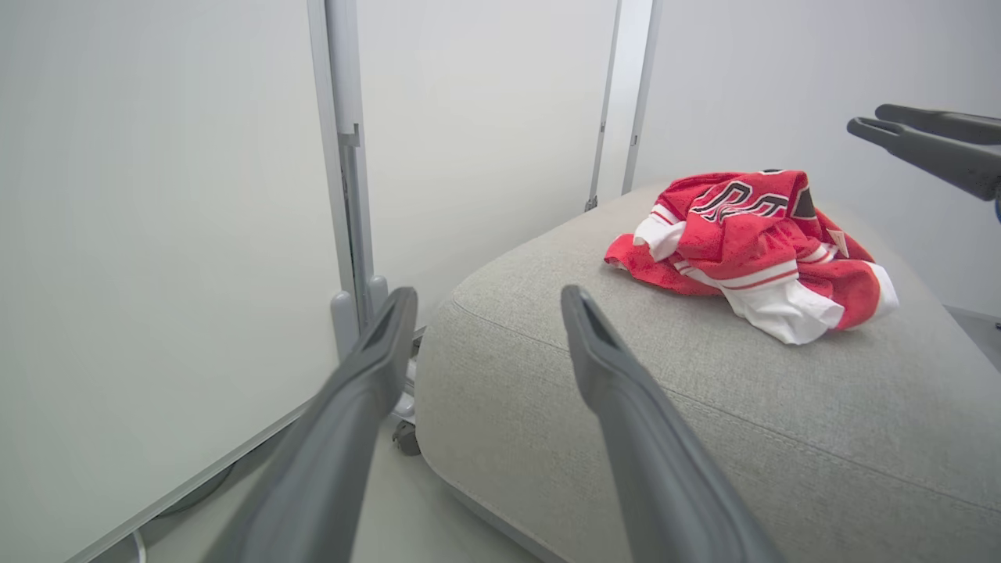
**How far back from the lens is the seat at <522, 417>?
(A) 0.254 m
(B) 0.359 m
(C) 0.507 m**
B

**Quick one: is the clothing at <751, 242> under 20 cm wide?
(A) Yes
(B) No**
A

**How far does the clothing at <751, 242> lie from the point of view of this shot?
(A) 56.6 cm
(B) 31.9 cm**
B

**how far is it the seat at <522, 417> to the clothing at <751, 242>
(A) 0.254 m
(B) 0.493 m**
A

